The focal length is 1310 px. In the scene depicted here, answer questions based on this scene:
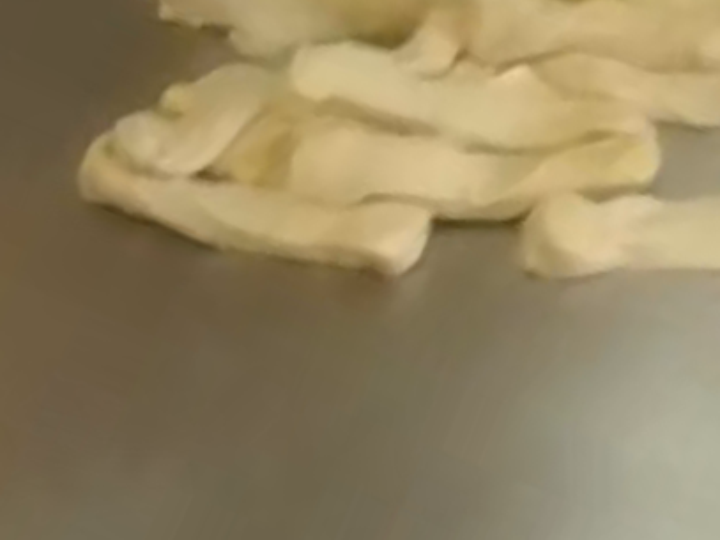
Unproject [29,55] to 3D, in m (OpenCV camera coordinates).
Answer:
(-0.290, -0.187, 1.226)

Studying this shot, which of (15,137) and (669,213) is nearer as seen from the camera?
(669,213)

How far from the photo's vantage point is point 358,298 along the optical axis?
580 millimetres

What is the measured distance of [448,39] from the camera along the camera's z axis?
626 millimetres

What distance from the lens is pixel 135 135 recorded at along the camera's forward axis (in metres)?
0.59

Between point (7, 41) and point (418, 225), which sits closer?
point (418, 225)

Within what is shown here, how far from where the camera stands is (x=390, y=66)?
61.4cm

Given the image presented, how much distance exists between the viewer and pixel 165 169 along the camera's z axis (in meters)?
0.59

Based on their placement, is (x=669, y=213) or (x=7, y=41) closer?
(x=669, y=213)

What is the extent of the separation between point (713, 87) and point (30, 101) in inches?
31.20

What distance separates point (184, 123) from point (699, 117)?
236 mm

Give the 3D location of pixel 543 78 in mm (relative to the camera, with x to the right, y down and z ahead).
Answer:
(86, -89, 615)

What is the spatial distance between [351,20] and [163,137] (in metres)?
0.12

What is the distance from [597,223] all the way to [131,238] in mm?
211

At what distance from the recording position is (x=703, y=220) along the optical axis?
0.56m

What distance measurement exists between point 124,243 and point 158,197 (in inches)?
1.26

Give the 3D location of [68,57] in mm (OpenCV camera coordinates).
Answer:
(-265, -192, 1266)

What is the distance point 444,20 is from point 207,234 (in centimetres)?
15.5

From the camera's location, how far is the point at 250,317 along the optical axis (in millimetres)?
582

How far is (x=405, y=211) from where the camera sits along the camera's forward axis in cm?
57.2

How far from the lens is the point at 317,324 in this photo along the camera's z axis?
57.6 cm
